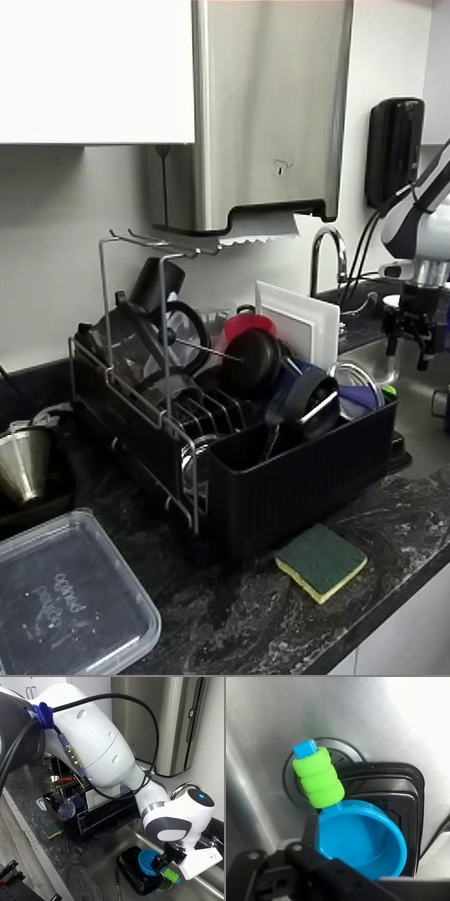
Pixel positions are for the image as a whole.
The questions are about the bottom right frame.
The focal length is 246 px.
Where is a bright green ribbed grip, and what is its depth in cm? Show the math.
Pixel: (320, 781)
Endpoints: (309, 756), (332, 804)
Apparent size = sqrt((332 - 309)^2 + (804 - 756)^2) = 53 px
Actual size: about 5.2 cm
Distance = focal length * actual size / apparent size = 246 * 5.2 / 53 = 24.1 cm
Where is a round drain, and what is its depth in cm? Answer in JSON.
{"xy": [343, 754], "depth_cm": 31.7}
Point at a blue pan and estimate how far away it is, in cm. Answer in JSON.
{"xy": [358, 839], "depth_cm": 29.8}
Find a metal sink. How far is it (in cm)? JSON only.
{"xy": [422, 722], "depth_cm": 30.0}
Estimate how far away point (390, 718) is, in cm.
29.7
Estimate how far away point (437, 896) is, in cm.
8.7
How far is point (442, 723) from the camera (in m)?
0.300
